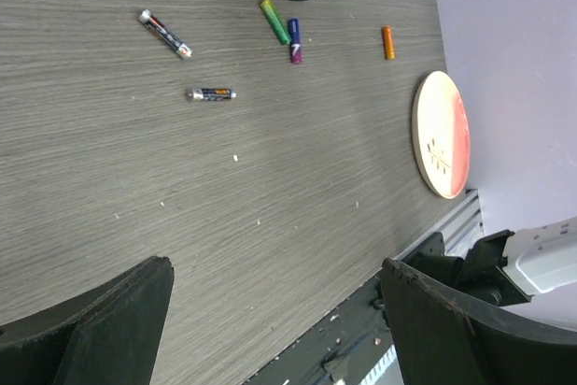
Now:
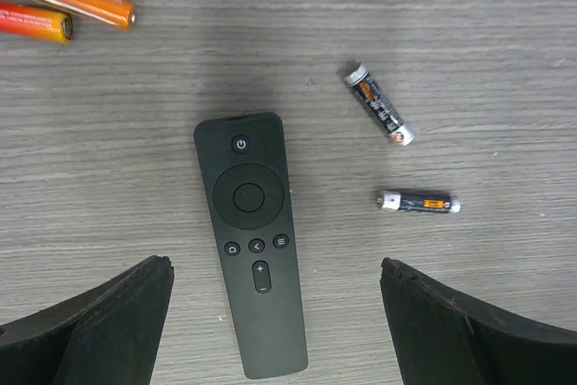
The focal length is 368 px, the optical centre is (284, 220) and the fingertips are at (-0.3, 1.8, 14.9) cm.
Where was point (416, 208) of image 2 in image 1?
[213, 95]
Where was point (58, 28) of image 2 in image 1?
out of view
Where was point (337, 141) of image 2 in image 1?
[150, 61]
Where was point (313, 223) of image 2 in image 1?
[156, 120]
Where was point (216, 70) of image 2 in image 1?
[53, 14]
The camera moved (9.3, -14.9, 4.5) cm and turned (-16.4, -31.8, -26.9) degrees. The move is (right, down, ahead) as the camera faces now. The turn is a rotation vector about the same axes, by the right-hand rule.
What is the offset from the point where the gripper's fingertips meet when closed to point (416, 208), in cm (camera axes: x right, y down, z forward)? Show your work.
In image 1: (213, 95)
Lens distortion: small
With the camera's turn undone = (213, 95) rotated by (16.4, 31.8, 26.9) degrees = (541, -29)
Parallax in y = -29 - 208 = -237 px
Pixels from centre = -29 - 220 = -249 px
Depth = (focal length * move down - pixels from centre * move ahead) / parallax = (368 * (-14.9) - (-249) * 4.5) / (-237) = (-5483.2 - (-1120.5)) / (-237) = -4362.7 / (-237) = 18.4 cm
Right of the camera = (x - centre x) * depth / focal length = (416 - 284) * 18.4 / 368 = 6.6 cm
Down from the camera = (y - centre y) * depth / focal length = (208 - 220) * 18.4 / 368 = -0.6 cm
From the fingertips = (right, down, depth) - fingertips = (6.6, -0.6, 18.4) - (-0.3, 1.8, 14.9) = (6.9, -2.4, 3.5) cm
Between the fingers? no
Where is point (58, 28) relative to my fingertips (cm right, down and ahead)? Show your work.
In image 1: out of view, so can't triangulate
Depth: about 13.1 cm
Right of the camera: about -8.2 cm
Down from the camera: about -6.9 cm
From the fingertips = (right, down, depth) - fingertips = (-8.2, -6.9, 13.1) - (-0.3, 1.8, 14.9) = (-7.9, -8.7, -1.8) cm
Between the fingers? no
